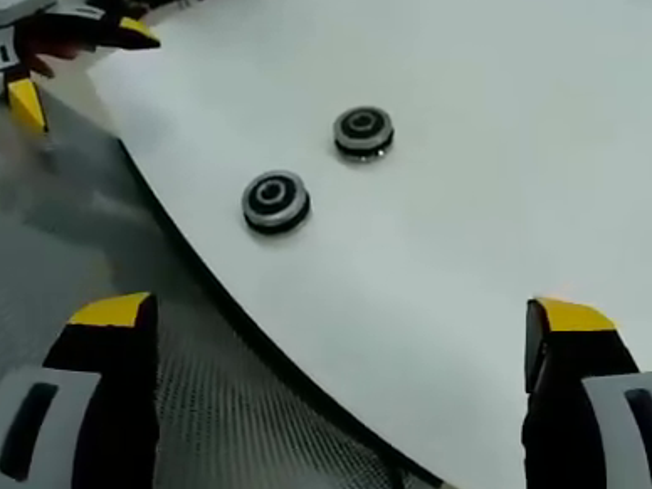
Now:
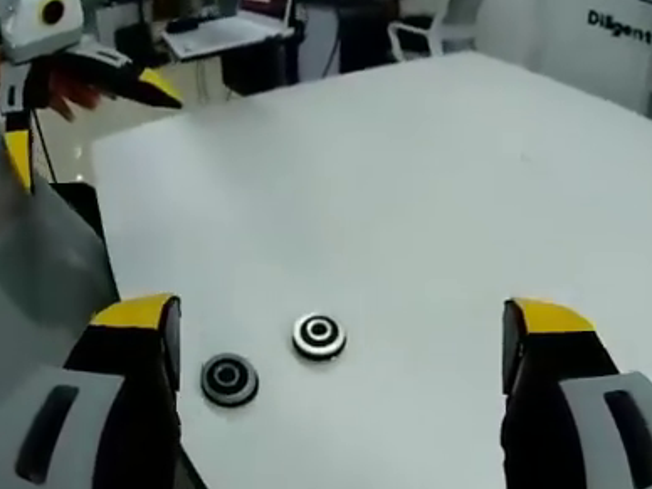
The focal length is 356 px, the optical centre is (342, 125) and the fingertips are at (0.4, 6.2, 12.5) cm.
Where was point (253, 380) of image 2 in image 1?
[302, 193]
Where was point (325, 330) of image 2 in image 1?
[368, 121]
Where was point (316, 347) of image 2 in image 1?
[361, 139]
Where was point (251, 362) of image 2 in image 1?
[296, 173]
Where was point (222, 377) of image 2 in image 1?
[266, 195]
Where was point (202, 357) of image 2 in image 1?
[242, 184]
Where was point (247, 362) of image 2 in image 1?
[292, 174]
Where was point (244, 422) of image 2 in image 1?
[296, 253]
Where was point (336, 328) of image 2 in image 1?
[381, 119]
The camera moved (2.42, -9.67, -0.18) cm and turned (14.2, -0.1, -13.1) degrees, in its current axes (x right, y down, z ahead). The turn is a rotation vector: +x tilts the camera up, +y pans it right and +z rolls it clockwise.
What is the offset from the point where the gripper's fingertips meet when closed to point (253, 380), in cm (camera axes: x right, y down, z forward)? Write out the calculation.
In image 1: (302, 193)
Lens distortion: too large to triangulate
Depth ≈ 20.2 cm
Right of the camera ≈ -6.4 cm
Down from the camera ≈ 18.3 cm
Offset = (right, down, depth) − fingertips = (-6.4, 18.3, 20.2) − (0.4, 6.2, 12.5) = (-6.8, 12.1, 7.7) cm
Between the fingers? no
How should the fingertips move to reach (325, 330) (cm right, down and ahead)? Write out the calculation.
In image 1: (368, 121)
Lens distortion: too large to triangulate
Depth ≈ 24.7 cm
Right of the camera ≈ -1.4 cm
Down from the camera ≈ 16.1 cm
Offset = (right, down, depth) − fingertips = (-1.4, 16.1, 24.7) − (0.4, 6.2, 12.5) = (-1.8, 9.9, 12.2) cm
Between the fingers? no
